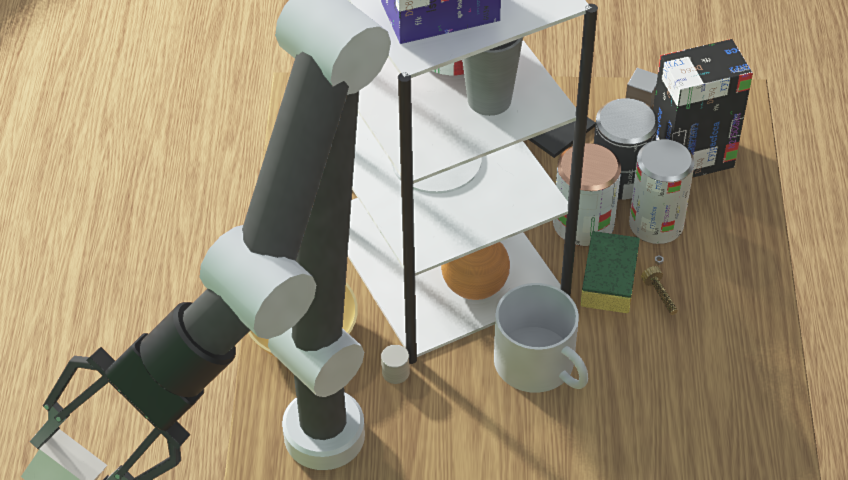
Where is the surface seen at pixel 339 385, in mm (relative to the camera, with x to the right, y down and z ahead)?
(-87, 150, 1759)

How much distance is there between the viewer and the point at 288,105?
1.439 meters

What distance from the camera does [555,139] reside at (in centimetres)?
215.5

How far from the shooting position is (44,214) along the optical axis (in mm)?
3041

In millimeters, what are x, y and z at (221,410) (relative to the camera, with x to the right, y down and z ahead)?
(-329, 277, 2775)

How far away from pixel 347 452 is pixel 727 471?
0.413m

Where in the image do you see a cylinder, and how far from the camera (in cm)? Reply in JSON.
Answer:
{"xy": [395, 364], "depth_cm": 190.7}

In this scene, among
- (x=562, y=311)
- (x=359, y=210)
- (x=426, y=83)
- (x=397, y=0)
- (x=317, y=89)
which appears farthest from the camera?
(x=359, y=210)

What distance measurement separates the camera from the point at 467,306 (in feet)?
6.536

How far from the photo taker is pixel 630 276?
1.978 m

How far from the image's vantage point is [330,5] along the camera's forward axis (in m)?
1.439

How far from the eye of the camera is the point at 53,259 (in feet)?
9.764

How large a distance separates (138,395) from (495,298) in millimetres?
609

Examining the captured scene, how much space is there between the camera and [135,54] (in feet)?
10.808

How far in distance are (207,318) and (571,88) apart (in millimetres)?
901

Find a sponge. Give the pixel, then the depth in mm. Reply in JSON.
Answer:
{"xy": [610, 272], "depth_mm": 1982}

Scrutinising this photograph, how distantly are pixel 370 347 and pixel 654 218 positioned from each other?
36.9cm

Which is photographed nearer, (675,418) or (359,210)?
(675,418)

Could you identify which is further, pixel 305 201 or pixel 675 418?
pixel 675 418
